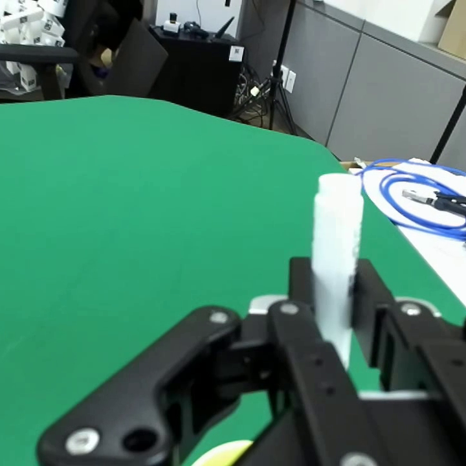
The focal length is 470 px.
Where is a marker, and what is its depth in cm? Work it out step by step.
Location: (336, 233)
Edge pixels: (311, 268), (355, 272)
Apparent span = √((355 - 311)² + (272 - 268)²) = 44 px
True span ≈ 1.4 cm
Depth = focal length · true span / apparent span = 470 · 1.4 / 44 = 15.0 cm
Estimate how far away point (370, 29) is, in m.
2.27
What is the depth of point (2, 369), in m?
0.38
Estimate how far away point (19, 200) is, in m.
0.57
